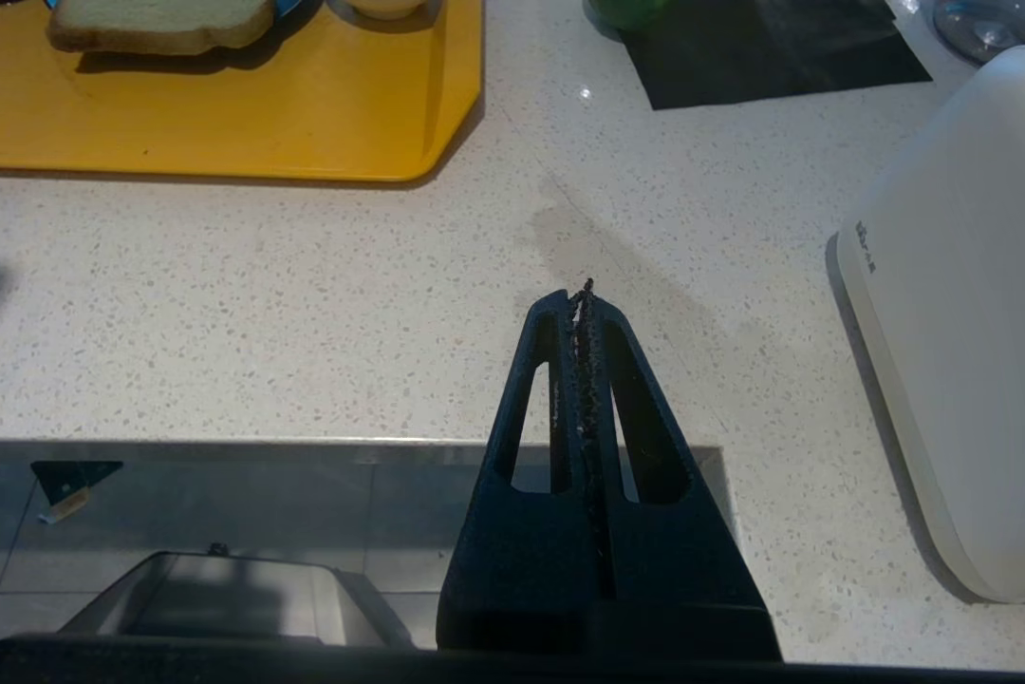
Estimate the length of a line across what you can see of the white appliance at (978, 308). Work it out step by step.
True size ≈ 24.4 cm
Opposite edges: (978, 72), (978, 593)
Size in the image = 593 - 72 = 521 px
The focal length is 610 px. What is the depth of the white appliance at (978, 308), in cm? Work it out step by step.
Distance from the camera = focal length · true size / size in the image = 610 · 24.4 / 521 = 28.6 cm
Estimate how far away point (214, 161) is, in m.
0.403
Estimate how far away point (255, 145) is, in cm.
41.2
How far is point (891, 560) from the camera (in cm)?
32.1
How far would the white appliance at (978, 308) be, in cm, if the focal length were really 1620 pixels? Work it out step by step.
Distance from the camera = focal length · true size / size in the image = 1620 · 24.4 / 521 = 75.9 cm
